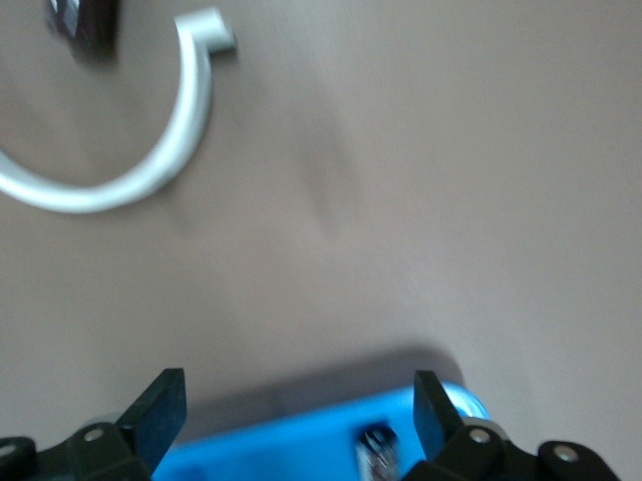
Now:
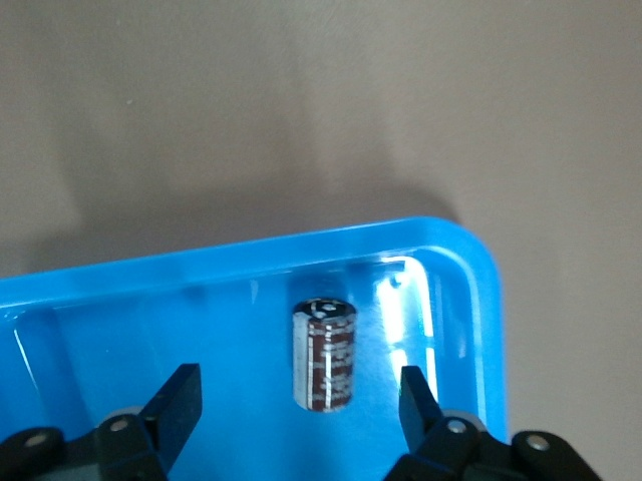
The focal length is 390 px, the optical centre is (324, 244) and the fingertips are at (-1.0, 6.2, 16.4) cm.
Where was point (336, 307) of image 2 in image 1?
[383, 435]
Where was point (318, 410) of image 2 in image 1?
out of view
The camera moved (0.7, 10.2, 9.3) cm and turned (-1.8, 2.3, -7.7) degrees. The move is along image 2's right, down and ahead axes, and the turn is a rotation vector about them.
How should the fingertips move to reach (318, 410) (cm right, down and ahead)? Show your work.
In image 1: out of view, so can't triangulate
Estimated depth: about 18.2 cm
Right of the camera = (x - centre x) * depth / focal length = (318 - 324) * 18.2 / 390 = -0.3 cm
Down from the camera = (y - centre y) * depth / focal length = (410 - 244) * 18.2 / 390 = 7.7 cm
Offset = (right, down, depth) - fingertips = (-0.3, 7.7, 18.2) - (-1.0, 6.2, 16.4) = (0.7, 1.5, 1.8) cm
Between the fingers? no
